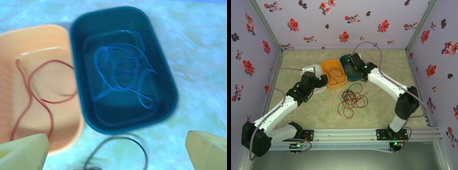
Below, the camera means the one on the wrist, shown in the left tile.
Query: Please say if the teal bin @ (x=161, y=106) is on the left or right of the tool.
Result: Looks like right.
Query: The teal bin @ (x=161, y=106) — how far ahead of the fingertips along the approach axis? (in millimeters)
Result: Roughly 159 millimeters ahead of the tips.
